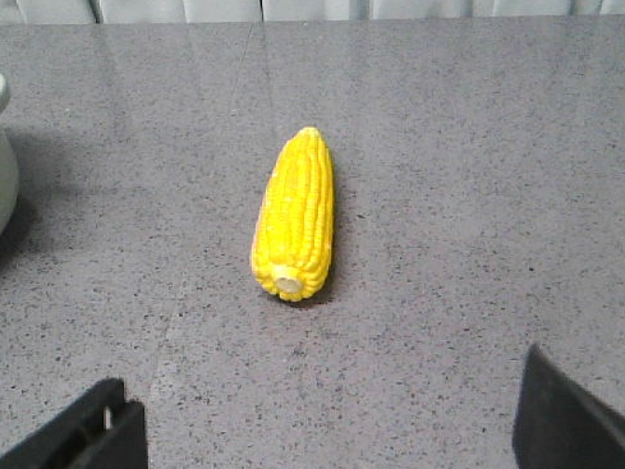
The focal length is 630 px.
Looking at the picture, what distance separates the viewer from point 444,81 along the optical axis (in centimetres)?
62.9

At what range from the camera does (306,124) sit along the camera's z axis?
57.8cm

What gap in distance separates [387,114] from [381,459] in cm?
34.7

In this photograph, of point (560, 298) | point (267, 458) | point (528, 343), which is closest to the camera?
point (267, 458)

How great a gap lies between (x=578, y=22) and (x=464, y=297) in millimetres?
457

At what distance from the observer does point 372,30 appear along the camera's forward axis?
2.376 feet

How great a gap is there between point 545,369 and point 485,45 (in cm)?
63.3

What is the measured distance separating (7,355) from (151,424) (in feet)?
0.365

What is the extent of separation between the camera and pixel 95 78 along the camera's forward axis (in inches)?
25.88

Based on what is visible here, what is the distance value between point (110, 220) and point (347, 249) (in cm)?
18.4

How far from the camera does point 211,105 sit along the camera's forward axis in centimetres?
60.9

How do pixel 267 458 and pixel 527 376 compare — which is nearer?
pixel 527 376

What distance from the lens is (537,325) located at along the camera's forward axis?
39.1cm

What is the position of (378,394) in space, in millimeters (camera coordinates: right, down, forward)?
(38, 91, 358)

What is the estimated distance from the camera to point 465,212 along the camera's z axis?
0.475 metres

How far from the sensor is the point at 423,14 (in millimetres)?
742

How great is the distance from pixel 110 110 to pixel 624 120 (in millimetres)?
471

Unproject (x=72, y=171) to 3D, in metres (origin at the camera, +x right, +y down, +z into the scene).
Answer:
(-0.203, -0.053, 0.535)

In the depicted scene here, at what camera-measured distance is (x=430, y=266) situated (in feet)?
1.422

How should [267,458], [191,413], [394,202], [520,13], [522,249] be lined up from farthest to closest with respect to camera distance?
[520,13] > [394,202] > [522,249] > [191,413] > [267,458]

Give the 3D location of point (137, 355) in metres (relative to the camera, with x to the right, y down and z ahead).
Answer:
(-0.107, 0.074, 0.385)

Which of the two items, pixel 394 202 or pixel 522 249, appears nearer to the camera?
pixel 522 249

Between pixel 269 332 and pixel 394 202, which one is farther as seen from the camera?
pixel 394 202
